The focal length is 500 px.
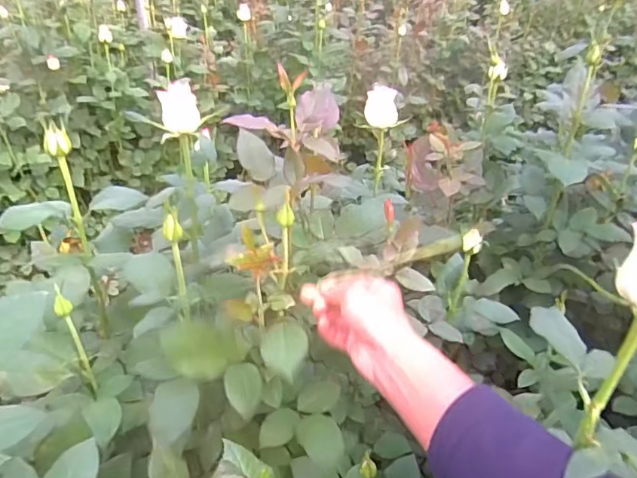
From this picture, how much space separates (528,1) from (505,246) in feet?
5.985

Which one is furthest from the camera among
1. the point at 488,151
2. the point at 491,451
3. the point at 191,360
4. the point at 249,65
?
the point at 249,65

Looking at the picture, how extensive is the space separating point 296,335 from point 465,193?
0.496 meters

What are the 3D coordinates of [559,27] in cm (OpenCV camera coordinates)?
(105.2, -92.2, 213.9)

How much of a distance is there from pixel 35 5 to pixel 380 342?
1396 millimetres

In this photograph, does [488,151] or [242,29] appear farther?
[242,29]

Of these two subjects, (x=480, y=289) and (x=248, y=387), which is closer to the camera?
(x=248, y=387)

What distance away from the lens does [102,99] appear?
1.386 metres

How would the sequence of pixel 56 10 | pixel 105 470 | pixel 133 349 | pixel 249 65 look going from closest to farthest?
pixel 105 470
pixel 133 349
pixel 56 10
pixel 249 65

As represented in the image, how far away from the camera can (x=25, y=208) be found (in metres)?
0.556

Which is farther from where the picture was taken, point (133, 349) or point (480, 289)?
point (480, 289)

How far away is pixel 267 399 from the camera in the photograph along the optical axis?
0.531 meters

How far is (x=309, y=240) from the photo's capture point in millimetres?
620

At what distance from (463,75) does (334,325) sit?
5.803 ft

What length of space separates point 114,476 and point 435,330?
0.407 meters

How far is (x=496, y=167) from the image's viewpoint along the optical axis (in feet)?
2.976

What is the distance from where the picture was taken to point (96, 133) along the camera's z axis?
143.0 centimetres

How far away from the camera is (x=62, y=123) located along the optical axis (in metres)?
1.381

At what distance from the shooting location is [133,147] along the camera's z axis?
4.986 ft

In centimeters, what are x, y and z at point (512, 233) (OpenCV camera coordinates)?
(39.7, -1.2, 102.1)

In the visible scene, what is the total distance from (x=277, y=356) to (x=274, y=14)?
4.867ft

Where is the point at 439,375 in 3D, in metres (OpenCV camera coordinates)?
(0.093, 0.105, 0.388)

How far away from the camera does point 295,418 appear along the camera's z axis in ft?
1.853
